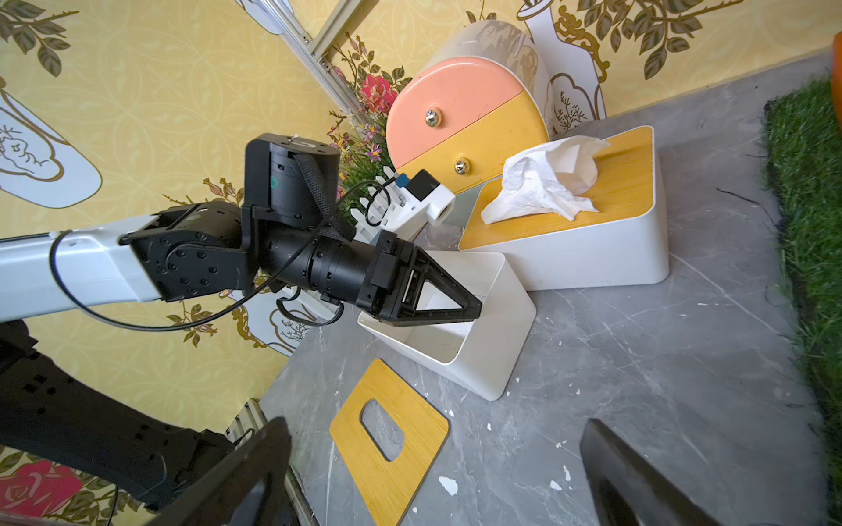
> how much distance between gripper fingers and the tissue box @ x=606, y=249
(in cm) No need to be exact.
Something like 26 cm.
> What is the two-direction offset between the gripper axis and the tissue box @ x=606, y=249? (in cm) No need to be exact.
Move 17 cm right and 3 cm down.
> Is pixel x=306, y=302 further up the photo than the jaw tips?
Yes.
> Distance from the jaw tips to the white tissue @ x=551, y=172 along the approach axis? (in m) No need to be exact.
Roughly 0.20 m ahead of the tips.
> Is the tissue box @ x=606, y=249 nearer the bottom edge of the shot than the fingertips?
No.
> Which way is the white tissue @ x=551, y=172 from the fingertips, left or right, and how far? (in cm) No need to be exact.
It comes to 10 cm right.
